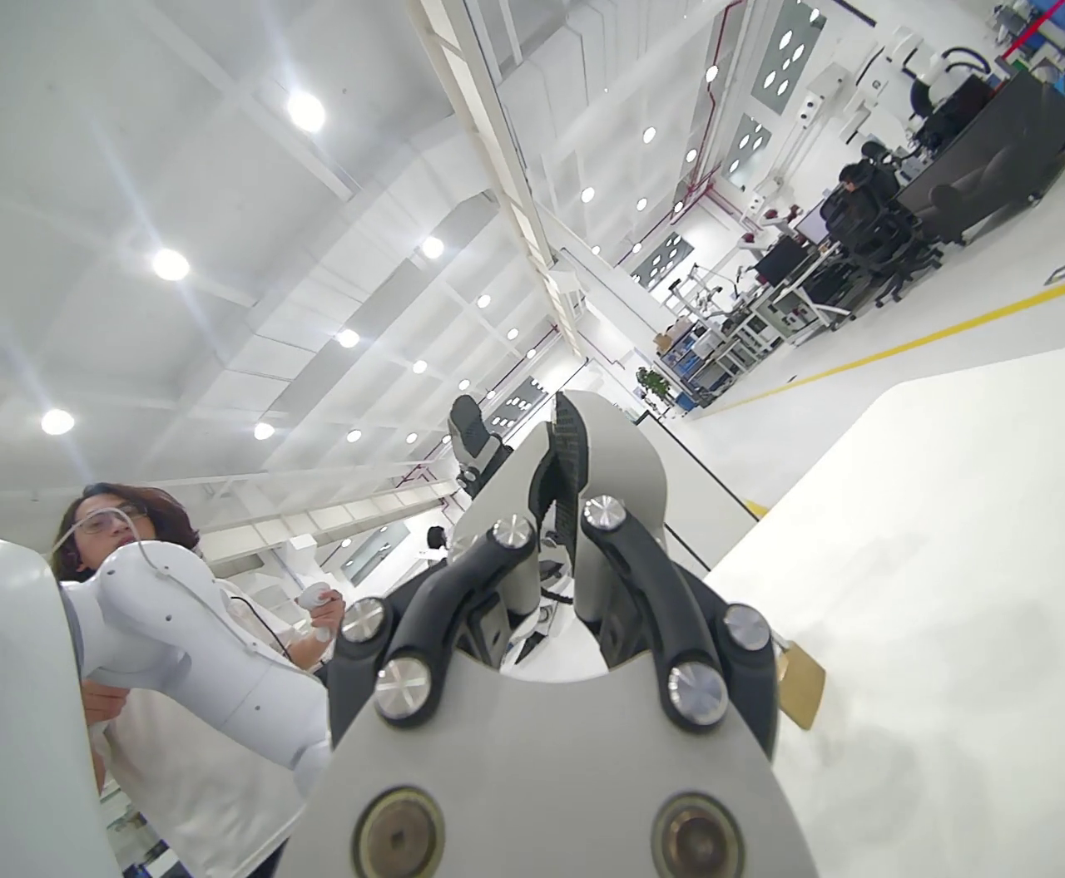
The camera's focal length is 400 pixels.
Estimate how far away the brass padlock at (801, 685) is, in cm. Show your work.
True size: about 5.4 cm
Edges: (798, 644), (805, 730)
Size in the image = sqrt((805 - 798)^2 + (730 - 644)^2) = 86 px
Distance from the camera = focal length * true size / size in the image = 400 * 5.4 / 86 = 25.1 cm
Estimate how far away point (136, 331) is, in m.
2.651
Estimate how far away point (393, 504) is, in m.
6.413
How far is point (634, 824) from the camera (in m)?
0.044
